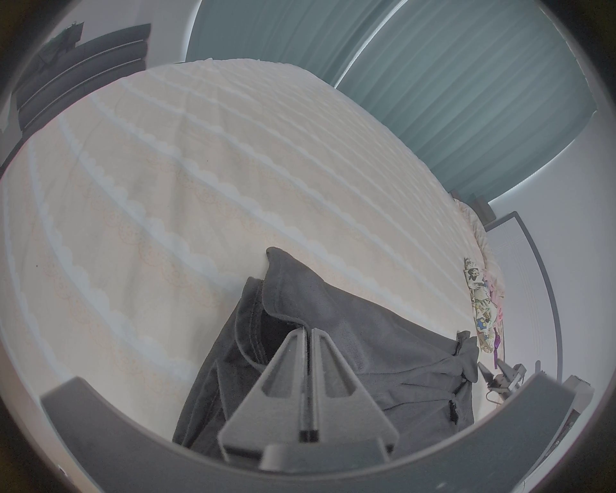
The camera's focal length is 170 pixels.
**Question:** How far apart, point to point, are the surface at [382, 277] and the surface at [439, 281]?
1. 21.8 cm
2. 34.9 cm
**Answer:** 1. 21.8 cm

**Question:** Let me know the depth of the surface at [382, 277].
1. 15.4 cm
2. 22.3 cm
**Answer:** 2. 22.3 cm

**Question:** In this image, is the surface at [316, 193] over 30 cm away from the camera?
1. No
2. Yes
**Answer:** 1. No

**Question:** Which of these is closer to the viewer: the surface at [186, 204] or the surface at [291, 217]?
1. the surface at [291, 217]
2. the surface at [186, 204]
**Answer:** 2. the surface at [186, 204]

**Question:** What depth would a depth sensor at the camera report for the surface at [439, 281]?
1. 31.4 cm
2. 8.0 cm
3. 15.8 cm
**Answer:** 1. 31.4 cm

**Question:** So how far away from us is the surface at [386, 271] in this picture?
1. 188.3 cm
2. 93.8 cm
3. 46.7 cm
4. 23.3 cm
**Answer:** 4. 23.3 cm

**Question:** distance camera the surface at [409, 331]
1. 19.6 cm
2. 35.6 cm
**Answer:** 1. 19.6 cm

